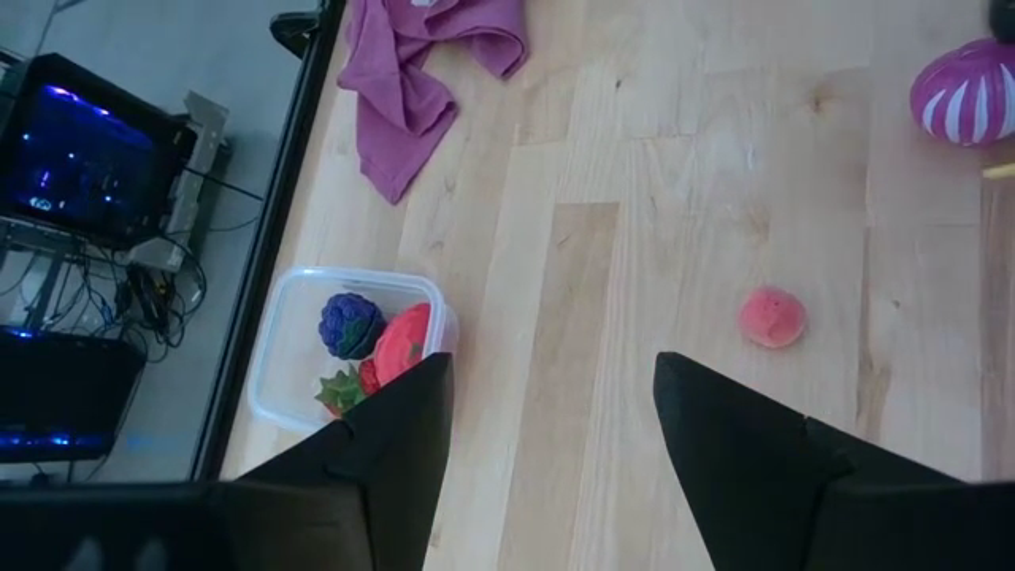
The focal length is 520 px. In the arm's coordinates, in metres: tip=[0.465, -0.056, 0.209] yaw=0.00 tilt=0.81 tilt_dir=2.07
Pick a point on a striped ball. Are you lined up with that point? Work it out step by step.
Striped ball: pixel (963, 88)
Where the gripper would land if lowered straight down: (699, 435)
Error right in the image ≈ 0.139 m
Error up in the image ≈ 0.143 m
Image right, in the arm's axes = (cos(yaw), sin(yaw)) = (cos(0.00), sin(0.00)) = (1.000, 0.000)
Image up, in the arm's axes = (-sin(yaw), cos(yaw)) = (0.000, 1.000)
Move = error right * image right + error up * image up = 0.139 * (1.000, 0.000) + 0.143 * (0.000, 1.000) = (0.139, 0.143) m
New position = tip + move = (0.465, -0.056) + (0.139, 0.143) = (0.604, 0.087) m
Length of the move = sqrt(0.139^2 + 0.143^2) = 0.199 m
Lined up (within 0.02 m)? 0.199 >= 0.02, so no
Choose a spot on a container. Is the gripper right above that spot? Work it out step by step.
Container: pixel (291, 365)
Where the gripper would land if lowered straight down: (699, 435)
Error right in the image ≈ -0.310 m
Error up in the image ≈ 0.063 m
Image right, in the arm's axes = (cos(yaw), sin(yaw)) = (cos(0.00), sin(0.00)) = (1.000, 0.000)
Image up, in the arm's axes = (-sin(yaw), cos(yaw)) = (0.000, 1.000)
Move = error right * image right + error up * image up = -0.310 * (1.000, 0.000) + 0.063 * (0.000, 1.000) = (-0.310, 0.063) m
New position = tip + move = (0.465, -0.056) + (-0.310, 0.063) = (0.155, 0.007) m
Length of the move = sqrt((-0.310)^2 + 0.063^2) = 0.316 m
Lined up (within 0.02 m)? 0.316 >= 0.02, so no
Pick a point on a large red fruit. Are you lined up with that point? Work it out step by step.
Large red fruit: pixel (400, 343)
Where the gripper would land if lowered straight down: (699, 435)
Error right in the image ≈ -0.179 m
Error up in the image ≈ 0.063 m
Image right, in the arm's axes = (cos(yaw), sin(yaw)) = (cos(0.00), sin(0.00)) = (1.000, 0.000)
Image up, in the arm's axes = (-sin(yaw), cos(yaw)) = (0.000, 1.000)
Move = error right * image right + error up * image up = -0.179 * (1.000, 0.000) + 0.063 * (0.000, 1.000) = (-0.179, 0.063) m
New position = tip + move = (0.465, -0.056) + (-0.179, 0.063) = (0.286, 0.007) m
Length of the move = sqrt((-0.179)^2 + 0.063^2) = 0.190 m
Lined up (within 0.02 m)? 0.190 >= 0.02, so no
